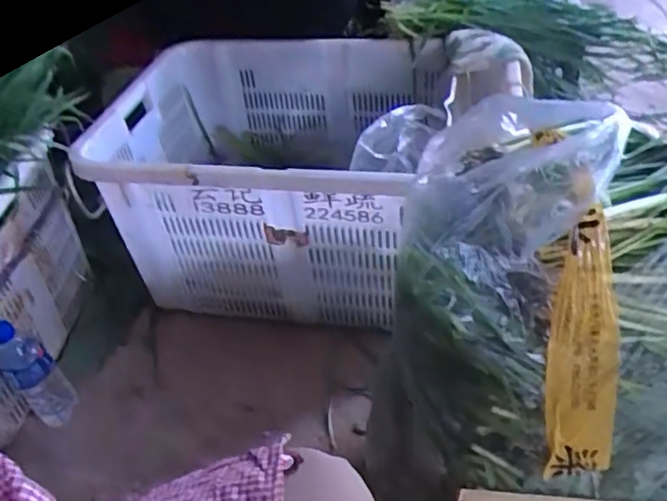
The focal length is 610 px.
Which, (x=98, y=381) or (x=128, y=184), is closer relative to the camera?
(x=128, y=184)

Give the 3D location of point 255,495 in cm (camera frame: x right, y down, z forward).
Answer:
(-5.2, 16.2, 40.6)

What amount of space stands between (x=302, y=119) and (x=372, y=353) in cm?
53.3

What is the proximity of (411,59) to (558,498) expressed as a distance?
0.832 metres

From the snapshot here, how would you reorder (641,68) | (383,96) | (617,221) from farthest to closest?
1. (641,68)
2. (383,96)
3. (617,221)

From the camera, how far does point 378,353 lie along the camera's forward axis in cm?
103.1

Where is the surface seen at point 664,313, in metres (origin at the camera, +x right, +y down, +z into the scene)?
(0.280, 0.054, 0.518)

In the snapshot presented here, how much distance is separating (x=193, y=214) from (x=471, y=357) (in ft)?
1.755

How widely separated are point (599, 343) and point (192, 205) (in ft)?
1.994

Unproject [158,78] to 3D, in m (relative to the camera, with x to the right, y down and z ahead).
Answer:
(-0.352, -0.345, 1.228)

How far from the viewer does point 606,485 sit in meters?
0.577

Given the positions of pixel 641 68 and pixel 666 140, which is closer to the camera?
pixel 666 140

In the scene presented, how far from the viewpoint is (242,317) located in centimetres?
108.1

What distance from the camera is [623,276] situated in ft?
1.696

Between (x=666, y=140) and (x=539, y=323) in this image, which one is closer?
(x=539, y=323)

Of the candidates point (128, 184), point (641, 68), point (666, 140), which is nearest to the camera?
point (666, 140)

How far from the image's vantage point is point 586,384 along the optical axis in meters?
0.539

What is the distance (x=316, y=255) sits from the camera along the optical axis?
3.124 feet

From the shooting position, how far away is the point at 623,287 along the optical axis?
0.517m

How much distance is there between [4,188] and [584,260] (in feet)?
2.554

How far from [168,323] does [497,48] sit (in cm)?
75.5

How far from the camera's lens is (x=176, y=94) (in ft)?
4.099

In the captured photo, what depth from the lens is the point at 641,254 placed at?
519 mm
